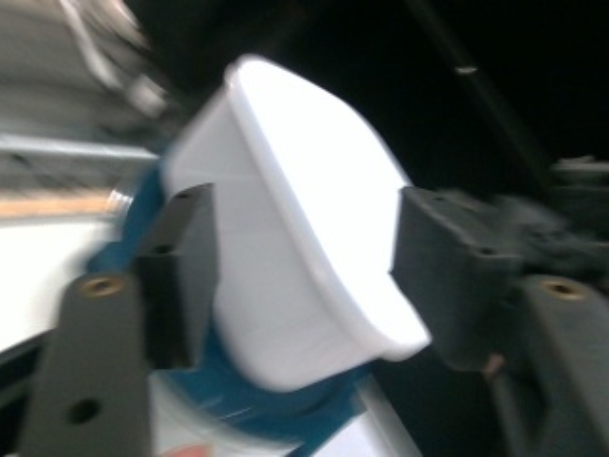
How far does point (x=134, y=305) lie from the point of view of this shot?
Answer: 2.7 in
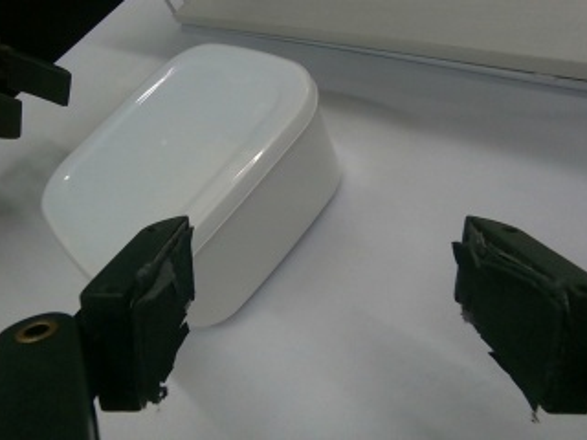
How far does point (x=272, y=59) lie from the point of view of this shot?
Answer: 7.3 in
